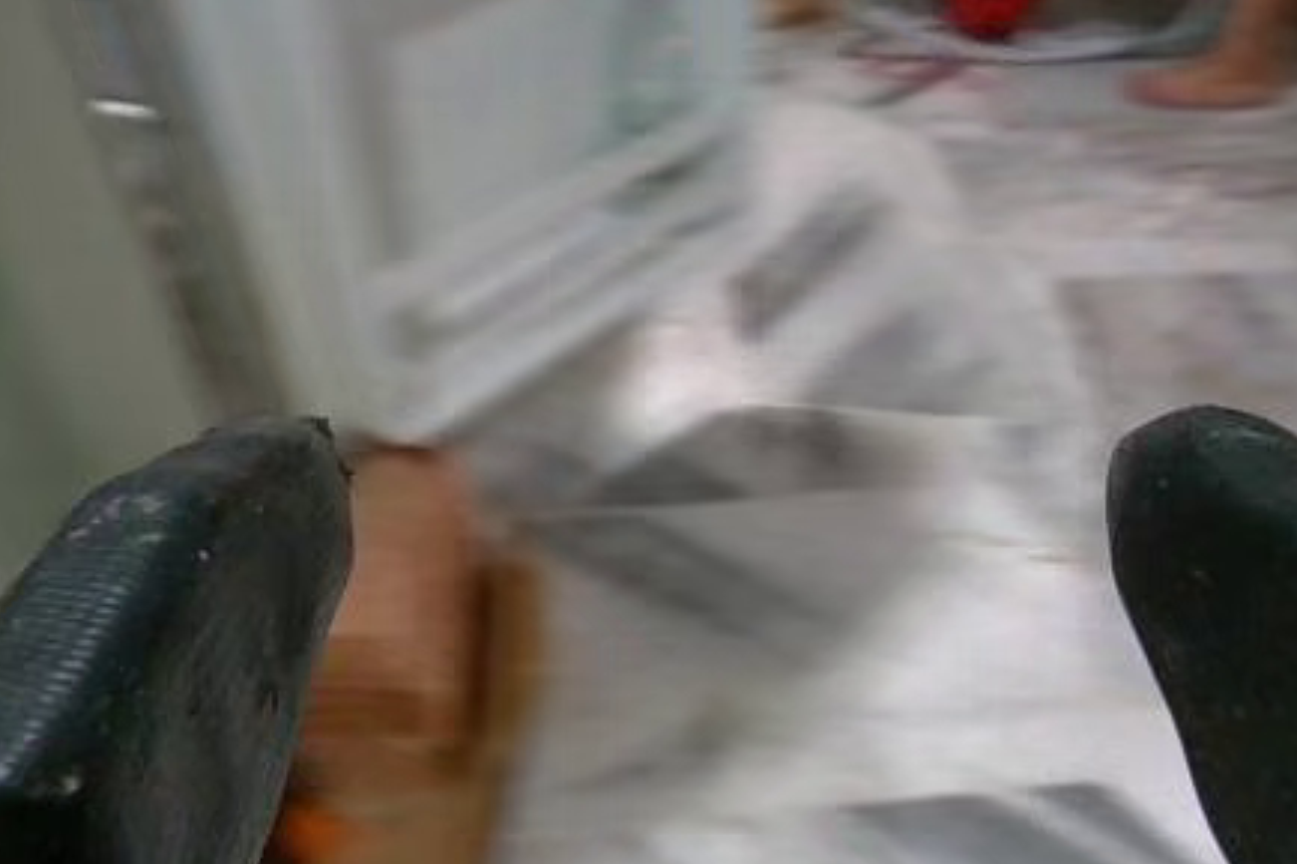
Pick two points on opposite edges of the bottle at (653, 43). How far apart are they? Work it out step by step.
Physical span ≈ 5.6 cm
Edge pixels: (617, 43), (691, 43)
Apparent span = 691 - 617 = 74 px
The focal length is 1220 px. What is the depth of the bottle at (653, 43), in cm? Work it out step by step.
Distance from the camera = focal length × physical span / apparent span = 1220 × 5.6 / 74 = 92.3 cm
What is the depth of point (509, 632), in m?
0.994
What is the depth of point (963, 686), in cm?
98.0
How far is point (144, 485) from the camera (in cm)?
7.6
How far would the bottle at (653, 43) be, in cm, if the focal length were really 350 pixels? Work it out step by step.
Distance from the camera = focal length × physical span / apparent span = 350 × 5.6 / 74 = 26.5 cm
